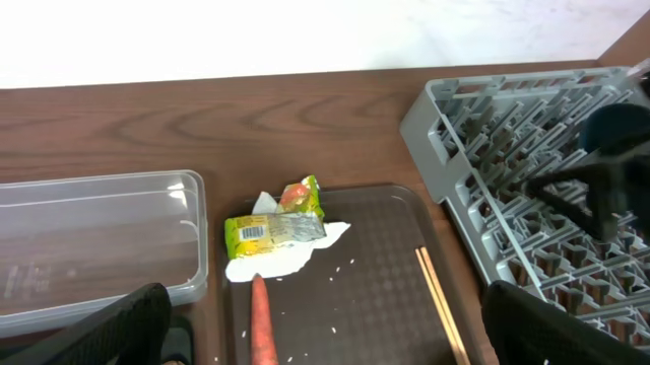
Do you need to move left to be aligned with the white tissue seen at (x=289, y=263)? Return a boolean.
true
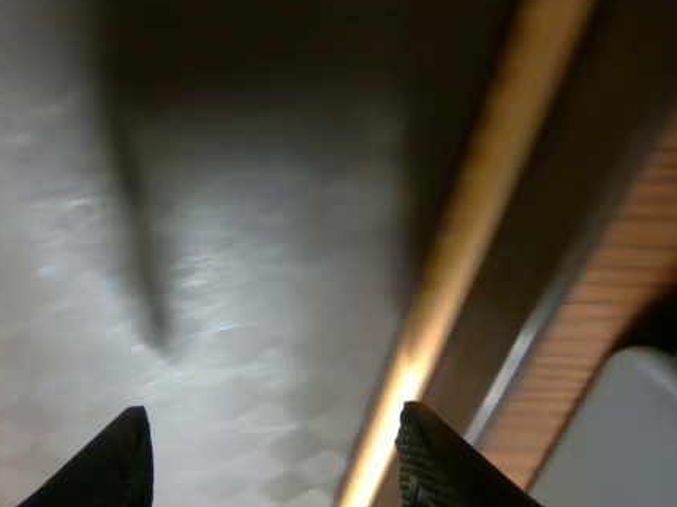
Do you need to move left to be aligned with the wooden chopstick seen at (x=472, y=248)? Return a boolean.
false
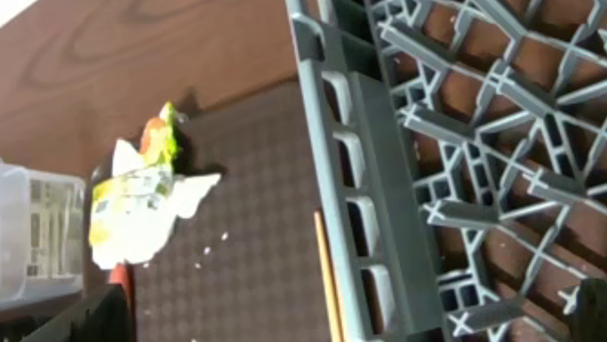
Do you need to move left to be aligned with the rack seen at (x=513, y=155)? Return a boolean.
false
